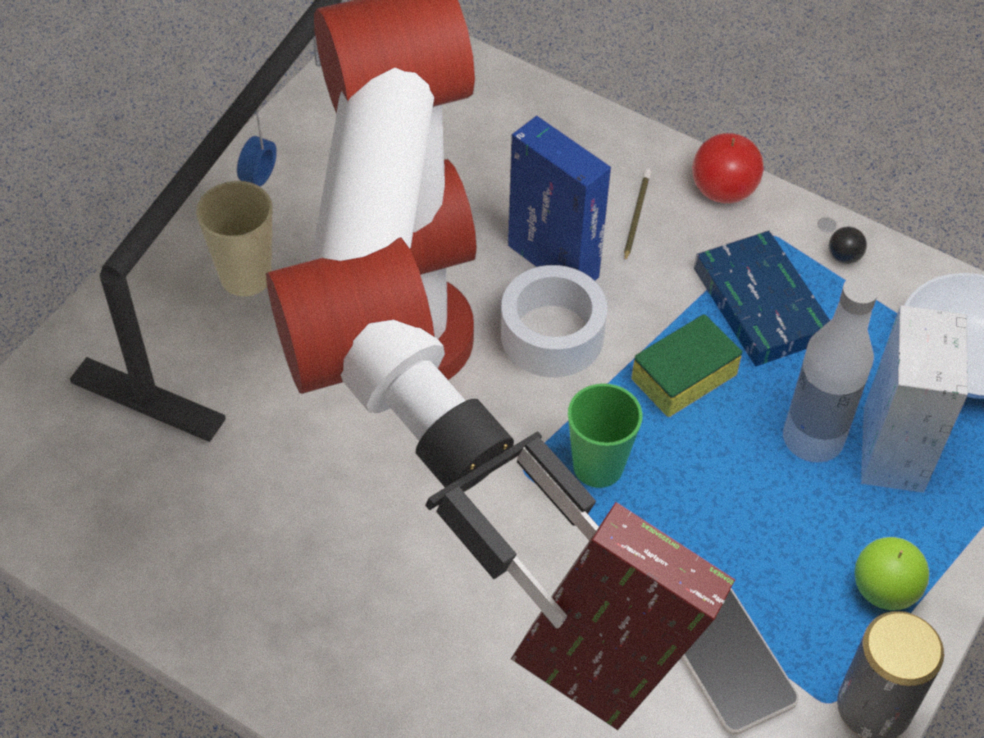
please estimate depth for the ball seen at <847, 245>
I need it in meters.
1.68 m
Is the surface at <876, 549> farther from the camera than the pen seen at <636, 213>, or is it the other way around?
The pen seen at <636, 213>
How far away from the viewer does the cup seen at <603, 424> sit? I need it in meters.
1.54 m
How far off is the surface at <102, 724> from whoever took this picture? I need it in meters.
2.11 m
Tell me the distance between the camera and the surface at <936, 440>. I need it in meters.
1.47 m
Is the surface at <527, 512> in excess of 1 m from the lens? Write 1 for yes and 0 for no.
1
